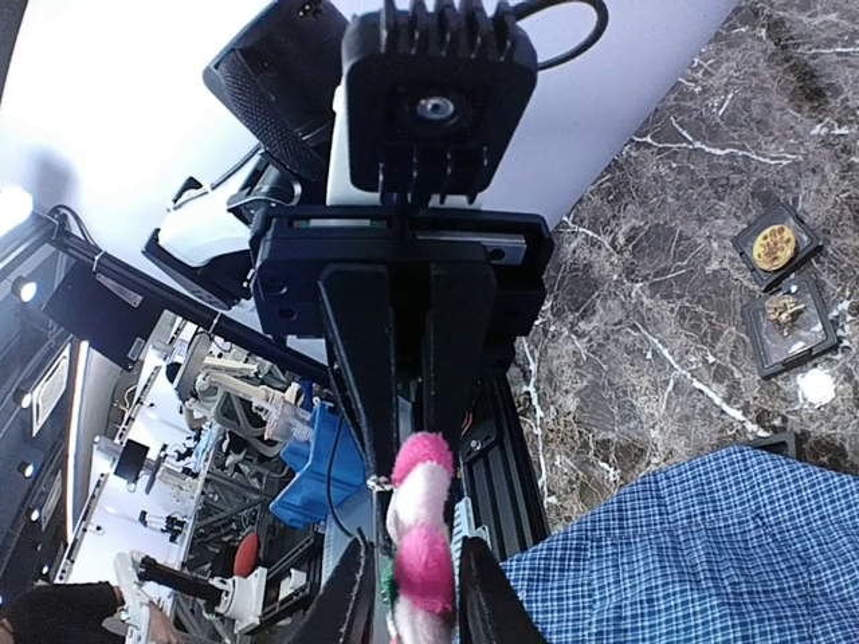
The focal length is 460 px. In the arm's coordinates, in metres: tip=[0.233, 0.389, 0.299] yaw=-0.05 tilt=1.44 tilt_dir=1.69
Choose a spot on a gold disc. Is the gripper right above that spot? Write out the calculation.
Gold disc: pixel (773, 248)
Where the gripper would land: (710, 611)
Error right in the image ≈ 0.154 m
Error up in the image ≈ 0.237 m
Image right, in the arm's axes = (cos(yaw), sin(yaw)) = (cos(-0.05), sin(-0.05)) = (0.999, -0.050)
Image up, in the arm's axes = (-sin(yaw), cos(yaw)) = (0.050, 0.999)
Move = error right × image right + error up × image up = 0.154 × (0.999, -0.050) + 0.237 × (0.050, 0.999) = (0.166, 0.229) m
Goal = tip + move = (0.233, 0.389) + (0.166, 0.229) = (0.399, 0.618) m
Length of the move = √(0.166² + 0.229²) = 0.283 m
Lined up (within 0.02 m)? 0.283 ≥ 0.02, so no
